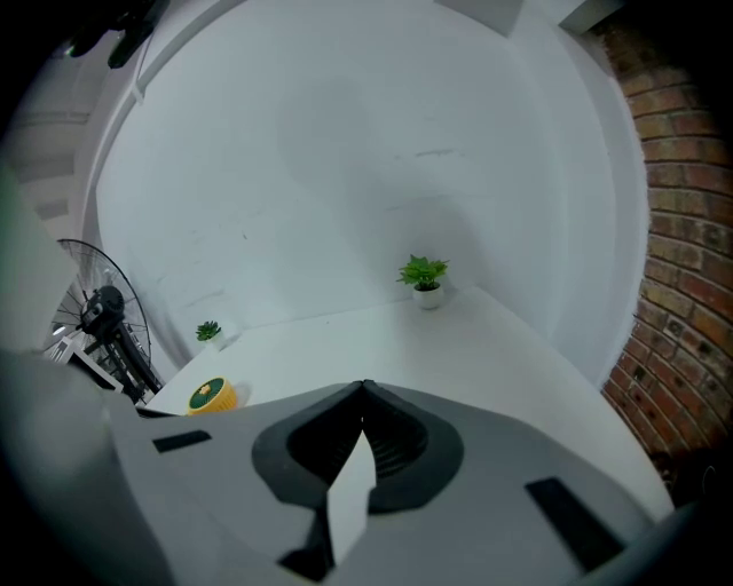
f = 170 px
From the camera's point of view, is pixel column 341, row 264 or pixel column 263, row 321 farther away?
A: pixel column 263, row 321
B: pixel column 341, row 264
Answer:
A: pixel column 263, row 321
So how far away from us is pixel column 438, row 190 in this picture?
A: 1.326 meters
B: 0.635 meters
C: 2.770 meters
D: 0.304 meters
Answer:
D: 0.304 meters
Compared with pixel column 266, row 216, is pixel column 475, row 330 closer to the camera?
A: No
B: Yes
Answer:
B: Yes
Estimate how far from the lens pixel column 503, row 397 is.
A: 0.138 meters
B: 0.566 meters
C: 0.279 meters
Answer:
A: 0.138 meters
If you stretched a string from pixel column 438, row 190 straight to pixel column 475, row 330, how long would it be?
A: 0.148 meters
B: 0.079 meters
C: 0.276 meters
D: 0.042 meters
Answer:
C: 0.276 meters
